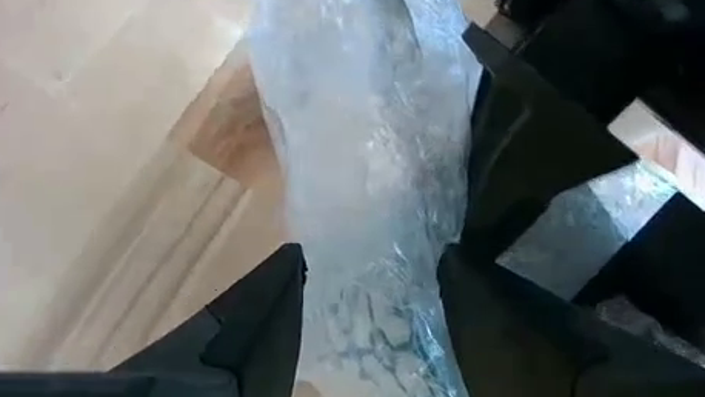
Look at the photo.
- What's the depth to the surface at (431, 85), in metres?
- 0.114 metres
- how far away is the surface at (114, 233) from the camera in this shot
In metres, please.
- 0.180 metres
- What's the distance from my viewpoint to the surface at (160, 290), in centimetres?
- 18.0 centimetres
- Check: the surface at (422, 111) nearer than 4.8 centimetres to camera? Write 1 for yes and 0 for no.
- 0
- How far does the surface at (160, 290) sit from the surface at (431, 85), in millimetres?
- 125 millimetres
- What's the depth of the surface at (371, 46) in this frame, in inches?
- 4.8 inches
